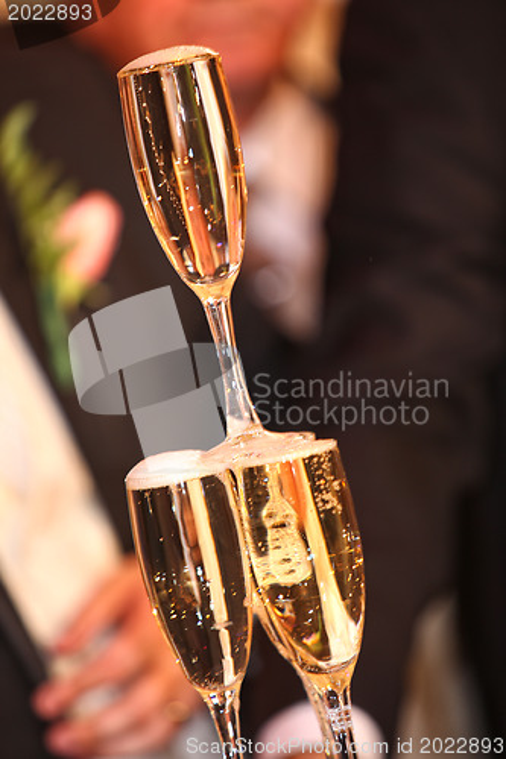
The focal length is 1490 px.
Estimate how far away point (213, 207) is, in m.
0.759
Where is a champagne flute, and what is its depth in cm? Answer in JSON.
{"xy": [195, 195], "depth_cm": 75.5}
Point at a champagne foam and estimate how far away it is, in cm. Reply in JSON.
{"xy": [167, 58], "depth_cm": 74.9}
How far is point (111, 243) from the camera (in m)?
0.884
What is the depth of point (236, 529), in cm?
76.9
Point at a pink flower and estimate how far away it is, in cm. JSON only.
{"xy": [90, 236], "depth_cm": 89.0}
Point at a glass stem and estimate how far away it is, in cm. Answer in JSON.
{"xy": [230, 369], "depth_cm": 79.1}
